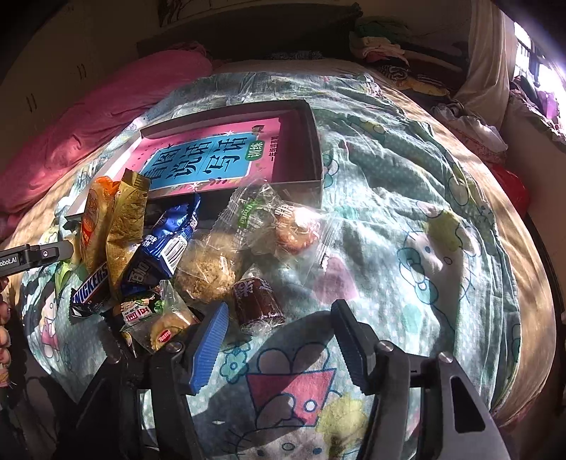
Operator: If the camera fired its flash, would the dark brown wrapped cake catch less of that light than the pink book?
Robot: No
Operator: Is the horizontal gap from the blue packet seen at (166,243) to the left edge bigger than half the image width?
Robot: No
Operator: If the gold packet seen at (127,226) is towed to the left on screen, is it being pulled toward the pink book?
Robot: No
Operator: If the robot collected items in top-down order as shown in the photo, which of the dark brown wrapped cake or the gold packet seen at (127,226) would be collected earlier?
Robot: The gold packet
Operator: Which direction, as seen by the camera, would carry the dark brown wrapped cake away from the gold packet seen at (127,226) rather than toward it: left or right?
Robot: Right
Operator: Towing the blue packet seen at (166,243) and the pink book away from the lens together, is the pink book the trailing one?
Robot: No
